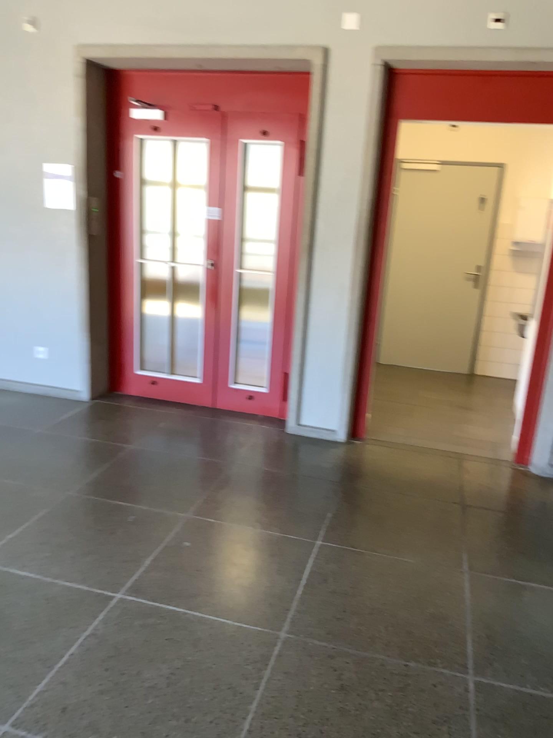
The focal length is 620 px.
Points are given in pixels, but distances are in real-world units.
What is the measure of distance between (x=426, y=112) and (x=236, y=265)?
161 cm

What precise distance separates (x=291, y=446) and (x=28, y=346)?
223 centimetres

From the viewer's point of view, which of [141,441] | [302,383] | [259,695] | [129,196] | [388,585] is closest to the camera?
[259,695]

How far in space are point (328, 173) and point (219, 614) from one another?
2.69 metres

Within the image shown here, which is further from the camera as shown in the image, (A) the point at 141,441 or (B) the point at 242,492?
(A) the point at 141,441

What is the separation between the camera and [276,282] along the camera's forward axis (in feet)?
14.4

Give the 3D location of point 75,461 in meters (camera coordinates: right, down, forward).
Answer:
(-1.18, 0.59, 3.63)

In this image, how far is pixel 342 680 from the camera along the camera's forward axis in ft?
6.83

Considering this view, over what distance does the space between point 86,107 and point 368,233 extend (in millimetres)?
2135

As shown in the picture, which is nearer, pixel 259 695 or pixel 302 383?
pixel 259 695

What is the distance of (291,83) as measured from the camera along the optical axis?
13.2ft

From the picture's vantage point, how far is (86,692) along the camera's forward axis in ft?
6.47

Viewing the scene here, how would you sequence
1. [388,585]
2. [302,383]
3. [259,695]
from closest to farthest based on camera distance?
[259,695] → [388,585] → [302,383]

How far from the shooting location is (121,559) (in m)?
2.68

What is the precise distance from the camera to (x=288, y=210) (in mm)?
4254

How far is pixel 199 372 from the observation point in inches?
187

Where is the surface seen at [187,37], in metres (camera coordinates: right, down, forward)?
(-0.56, -2.06, 3.94)

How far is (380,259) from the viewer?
405 centimetres

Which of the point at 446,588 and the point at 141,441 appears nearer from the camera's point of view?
the point at 446,588

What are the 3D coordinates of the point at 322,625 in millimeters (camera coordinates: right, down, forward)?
(179, 1004, 2342)

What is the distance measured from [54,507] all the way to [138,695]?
1341 mm

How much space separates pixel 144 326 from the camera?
4.79 meters

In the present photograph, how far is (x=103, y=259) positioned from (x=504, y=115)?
2.88 meters
